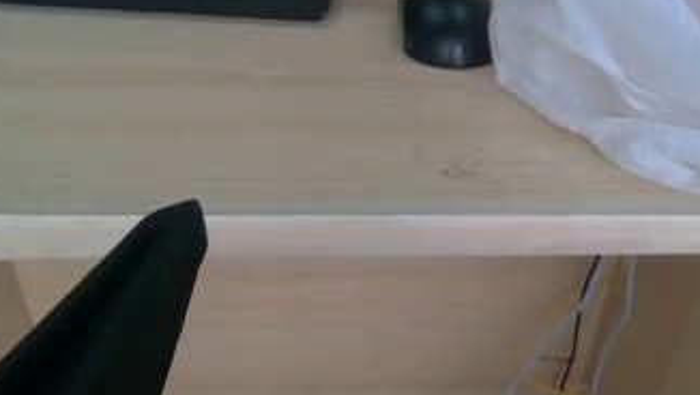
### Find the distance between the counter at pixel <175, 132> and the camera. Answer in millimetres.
303

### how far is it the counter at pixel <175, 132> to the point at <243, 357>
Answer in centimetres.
64.4

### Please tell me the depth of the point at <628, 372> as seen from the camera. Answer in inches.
31.2

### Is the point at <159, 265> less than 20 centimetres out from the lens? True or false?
True.

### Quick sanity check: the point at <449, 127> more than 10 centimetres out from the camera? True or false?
True.

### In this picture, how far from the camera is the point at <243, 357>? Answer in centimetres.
90.0

